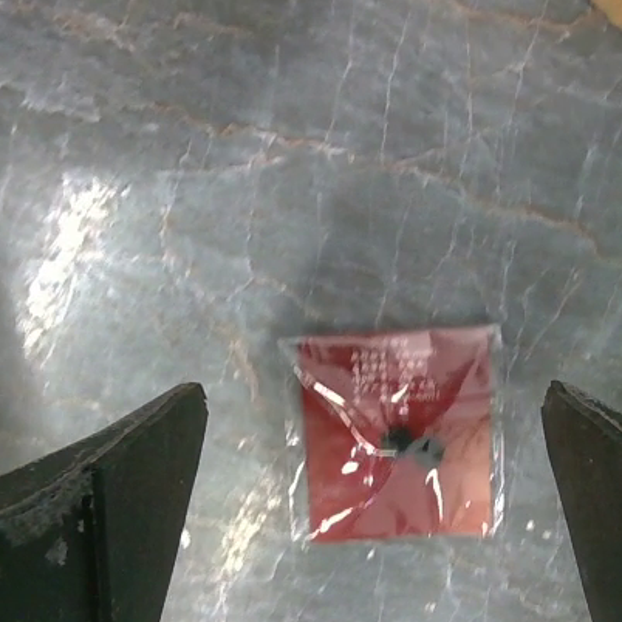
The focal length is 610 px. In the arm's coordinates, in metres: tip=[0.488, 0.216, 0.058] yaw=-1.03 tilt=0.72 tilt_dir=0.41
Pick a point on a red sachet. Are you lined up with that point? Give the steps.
Red sachet: at (392, 434)
Spot straight below the gripper: (358, 360)
Offset right in the image ≈ 0.011 m
Offset up in the image ≈ -0.025 m
Image right, in the arm's axes = (cos(yaw), sin(yaw)) = (cos(-1.03), sin(-1.03)) = (0.515, -0.857)
Image up, in the arm's axes = (-sin(yaw), cos(yaw)) = (0.857, 0.515)
Move = offset right × image right + offset up × image up = 0.011 × (0.515, -0.857) + (-0.025) × (0.857, 0.515) = (-0.016, -0.022) m
New position = tip + move = (0.488, 0.216) + (-0.016, -0.022) = (0.472, 0.194) m
Length of the move = √((-0.016)² + (-0.022)²) = 0.027 m
Lined up (within 0.02 m)? 0.027 ≥ 0.02, so no
